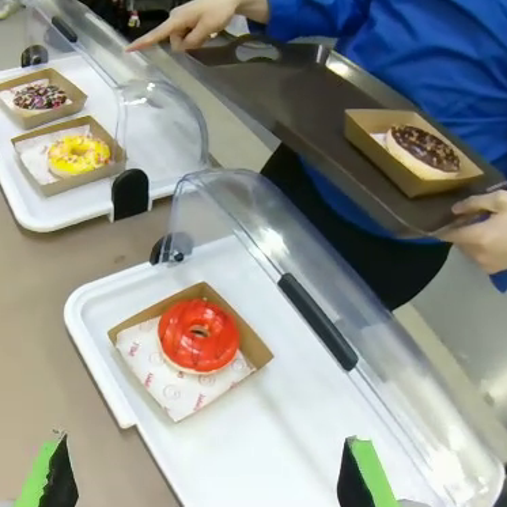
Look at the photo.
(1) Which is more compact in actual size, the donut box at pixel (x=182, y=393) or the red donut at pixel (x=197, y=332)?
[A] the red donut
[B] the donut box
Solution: A
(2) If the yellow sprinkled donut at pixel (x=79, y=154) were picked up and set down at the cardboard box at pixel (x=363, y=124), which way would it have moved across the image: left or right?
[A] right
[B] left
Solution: A
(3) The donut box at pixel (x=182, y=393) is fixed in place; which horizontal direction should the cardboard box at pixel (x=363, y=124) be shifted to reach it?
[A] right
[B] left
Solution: B
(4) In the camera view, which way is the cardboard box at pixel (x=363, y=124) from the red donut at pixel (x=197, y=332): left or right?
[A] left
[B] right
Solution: B
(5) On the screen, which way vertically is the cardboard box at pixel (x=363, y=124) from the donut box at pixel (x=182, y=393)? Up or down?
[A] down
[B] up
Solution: B
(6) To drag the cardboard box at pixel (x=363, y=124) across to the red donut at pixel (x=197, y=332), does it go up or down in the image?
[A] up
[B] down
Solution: B
